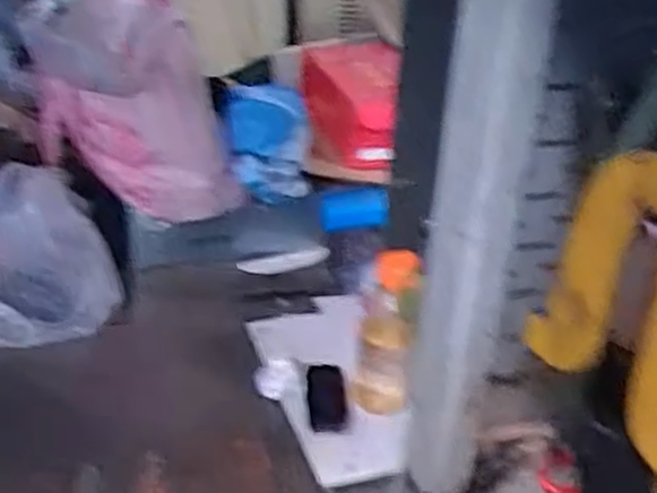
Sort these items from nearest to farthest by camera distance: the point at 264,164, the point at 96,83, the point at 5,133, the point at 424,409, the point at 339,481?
the point at 424,409 < the point at 339,481 < the point at 96,83 < the point at 264,164 < the point at 5,133

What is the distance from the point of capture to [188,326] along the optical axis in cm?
125.5

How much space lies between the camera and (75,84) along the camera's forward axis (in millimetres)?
1132

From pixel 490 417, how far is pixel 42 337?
63.9 cm

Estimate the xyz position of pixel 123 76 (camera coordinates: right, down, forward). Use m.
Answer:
(-0.270, -0.225, 1.179)

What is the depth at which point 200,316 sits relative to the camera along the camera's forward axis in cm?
127.9

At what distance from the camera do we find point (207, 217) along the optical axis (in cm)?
129.3

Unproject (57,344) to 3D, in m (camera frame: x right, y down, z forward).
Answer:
(-0.358, 0.129, 1.179)

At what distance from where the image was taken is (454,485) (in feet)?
2.661

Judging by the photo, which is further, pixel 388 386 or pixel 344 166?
pixel 344 166

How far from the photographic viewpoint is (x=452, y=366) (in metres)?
0.758

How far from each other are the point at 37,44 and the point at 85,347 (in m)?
0.396

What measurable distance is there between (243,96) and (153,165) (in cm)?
20.1

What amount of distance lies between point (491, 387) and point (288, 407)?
0.314m

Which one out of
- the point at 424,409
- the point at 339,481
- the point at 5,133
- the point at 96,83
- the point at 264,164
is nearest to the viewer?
the point at 424,409

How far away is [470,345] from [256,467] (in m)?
0.380

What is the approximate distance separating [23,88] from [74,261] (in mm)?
598

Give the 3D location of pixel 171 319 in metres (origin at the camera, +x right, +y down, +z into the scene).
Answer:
(-0.221, 0.103, 1.255)

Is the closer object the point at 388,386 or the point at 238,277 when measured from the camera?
the point at 388,386

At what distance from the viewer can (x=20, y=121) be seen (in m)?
1.629

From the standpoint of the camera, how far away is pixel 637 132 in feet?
1.880

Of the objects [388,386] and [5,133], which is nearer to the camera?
[388,386]

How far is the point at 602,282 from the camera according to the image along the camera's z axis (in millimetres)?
539
